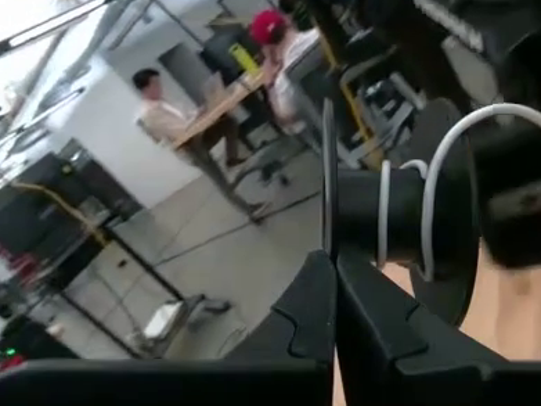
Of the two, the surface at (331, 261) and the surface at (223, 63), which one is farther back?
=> The surface at (223, 63).
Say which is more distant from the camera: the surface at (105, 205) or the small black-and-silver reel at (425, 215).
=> The surface at (105, 205).
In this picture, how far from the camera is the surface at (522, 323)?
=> 0.50 metres.
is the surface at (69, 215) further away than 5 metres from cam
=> No.
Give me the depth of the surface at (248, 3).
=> 4.40 metres.
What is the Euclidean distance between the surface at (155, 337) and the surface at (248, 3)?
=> 3.24 metres.
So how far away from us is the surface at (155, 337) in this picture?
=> 2.91 metres.
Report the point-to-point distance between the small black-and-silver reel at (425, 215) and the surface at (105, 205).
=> 2.79 metres.
